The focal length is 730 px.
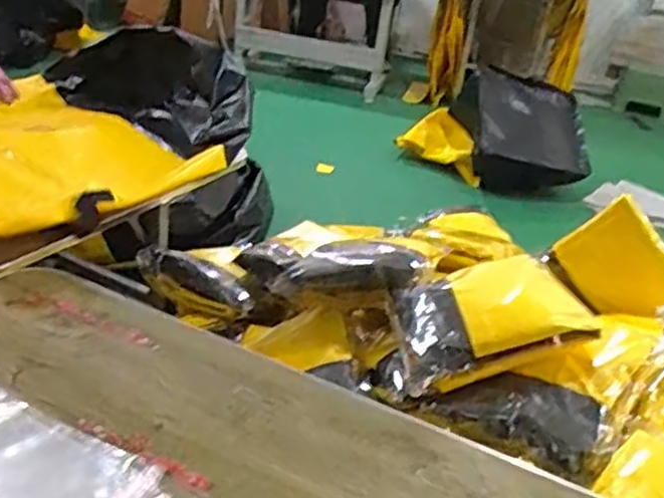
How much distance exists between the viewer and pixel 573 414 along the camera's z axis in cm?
101.2

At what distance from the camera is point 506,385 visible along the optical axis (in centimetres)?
109.7

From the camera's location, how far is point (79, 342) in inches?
37.17

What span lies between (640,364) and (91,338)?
2.522 feet

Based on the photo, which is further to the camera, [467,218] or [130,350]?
[467,218]

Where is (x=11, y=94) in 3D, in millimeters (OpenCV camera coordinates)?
(-785, -378, 1790)

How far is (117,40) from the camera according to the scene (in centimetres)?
175.2

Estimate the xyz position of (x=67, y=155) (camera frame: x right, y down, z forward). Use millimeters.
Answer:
(-523, -186, 1445)

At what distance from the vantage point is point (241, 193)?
86.07 inches

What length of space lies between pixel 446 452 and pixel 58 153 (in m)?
0.996

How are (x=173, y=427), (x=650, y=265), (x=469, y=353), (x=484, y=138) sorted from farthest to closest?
1. (x=484, y=138)
2. (x=650, y=265)
3. (x=469, y=353)
4. (x=173, y=427)

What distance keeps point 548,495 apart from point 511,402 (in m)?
0.245

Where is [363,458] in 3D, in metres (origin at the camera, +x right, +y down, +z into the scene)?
(0.034, 0.230, 0.801)

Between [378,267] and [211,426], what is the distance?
51.2 centimetres

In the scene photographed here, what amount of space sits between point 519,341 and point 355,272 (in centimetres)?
34.2

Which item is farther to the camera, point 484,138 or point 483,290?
point 484,138

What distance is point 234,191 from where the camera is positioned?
7.110ft

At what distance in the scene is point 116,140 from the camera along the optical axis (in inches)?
58.97

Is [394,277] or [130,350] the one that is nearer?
[130,350]

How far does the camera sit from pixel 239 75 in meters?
1.569

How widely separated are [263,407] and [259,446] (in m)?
0.065

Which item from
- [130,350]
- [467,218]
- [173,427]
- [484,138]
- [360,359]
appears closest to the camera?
[173,427]

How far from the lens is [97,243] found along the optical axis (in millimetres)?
1855
